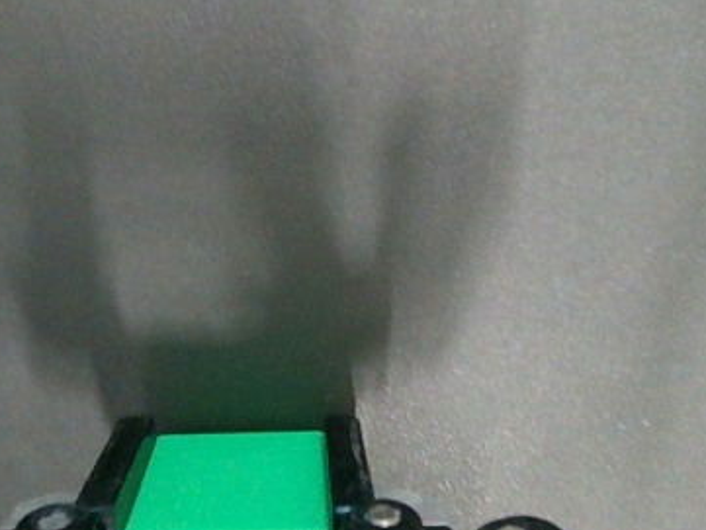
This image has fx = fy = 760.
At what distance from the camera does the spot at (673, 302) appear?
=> Maybe 15.7 centimetres.
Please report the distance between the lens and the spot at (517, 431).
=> Around 16.6 centimetres.
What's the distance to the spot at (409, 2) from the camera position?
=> Maybe 13.3 centimetres.
